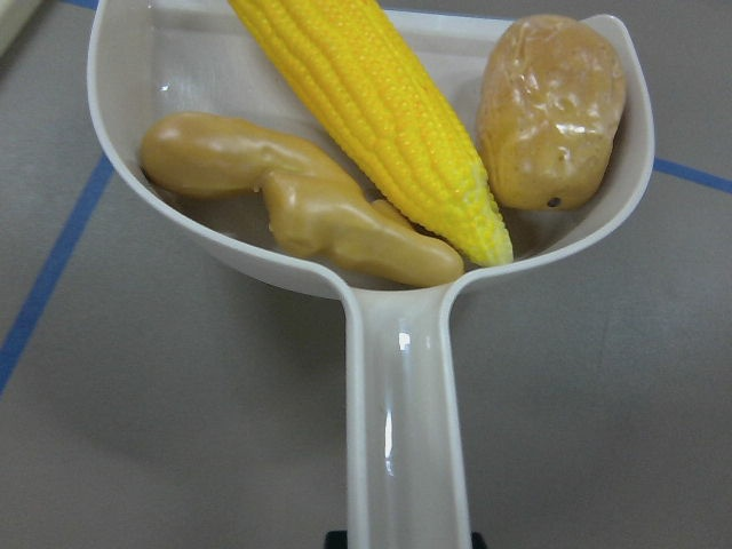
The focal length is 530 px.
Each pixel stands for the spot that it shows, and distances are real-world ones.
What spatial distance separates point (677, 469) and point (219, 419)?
0.220 m

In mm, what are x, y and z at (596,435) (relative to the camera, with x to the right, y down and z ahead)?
(111, 76, 258)

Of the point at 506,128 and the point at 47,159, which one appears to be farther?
the point at 47,159

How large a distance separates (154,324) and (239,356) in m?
0.043

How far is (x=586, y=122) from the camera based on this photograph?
20.0 centimetres

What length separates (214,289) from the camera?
0.851 feet

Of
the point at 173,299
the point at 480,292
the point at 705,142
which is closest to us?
the point at 173,299

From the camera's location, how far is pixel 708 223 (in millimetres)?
314

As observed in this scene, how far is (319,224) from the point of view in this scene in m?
0.189

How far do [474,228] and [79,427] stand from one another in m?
0.187

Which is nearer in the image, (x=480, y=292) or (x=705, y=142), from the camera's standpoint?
(x=480, y=292)

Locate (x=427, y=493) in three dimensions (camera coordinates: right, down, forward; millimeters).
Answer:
(16, 58, 144)

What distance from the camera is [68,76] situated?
0.293 m

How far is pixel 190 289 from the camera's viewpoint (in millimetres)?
258

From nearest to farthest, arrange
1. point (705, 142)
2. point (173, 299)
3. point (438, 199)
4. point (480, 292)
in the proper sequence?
point (438, 199)
point (173, 299)
point (480, 292)
point (705, 142)

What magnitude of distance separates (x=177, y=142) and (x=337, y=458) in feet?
0.487

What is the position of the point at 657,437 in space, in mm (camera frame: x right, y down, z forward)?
(143, 79, 261)

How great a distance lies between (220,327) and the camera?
0.253 m

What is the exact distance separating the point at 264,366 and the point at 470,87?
0.534 feet

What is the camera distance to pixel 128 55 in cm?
21.4

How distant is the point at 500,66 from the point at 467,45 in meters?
0.049

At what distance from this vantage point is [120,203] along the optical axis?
0.270 m

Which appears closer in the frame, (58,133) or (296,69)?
(296,69)
